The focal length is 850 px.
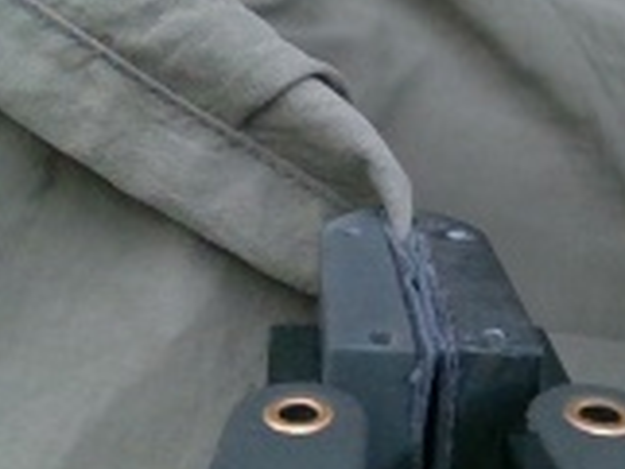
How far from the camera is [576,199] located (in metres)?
0.247

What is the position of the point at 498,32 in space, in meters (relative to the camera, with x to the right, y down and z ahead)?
(0.059, -0.064, 0.266)

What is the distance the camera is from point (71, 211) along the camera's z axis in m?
0.222

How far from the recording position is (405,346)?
0.084 metres

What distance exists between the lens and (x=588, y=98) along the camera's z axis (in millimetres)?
258

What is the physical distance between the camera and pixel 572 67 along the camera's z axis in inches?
10.38

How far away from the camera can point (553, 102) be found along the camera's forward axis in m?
0.258

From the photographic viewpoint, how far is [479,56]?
26.6 cm

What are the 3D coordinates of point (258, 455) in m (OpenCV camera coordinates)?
(-0.004, 0.018, 0.070)

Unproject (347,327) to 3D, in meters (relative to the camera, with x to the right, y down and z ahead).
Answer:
(0.004, 0.010, 0.088)

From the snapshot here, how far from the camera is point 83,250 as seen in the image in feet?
0.716

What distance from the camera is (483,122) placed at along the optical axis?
25.7 centimetres
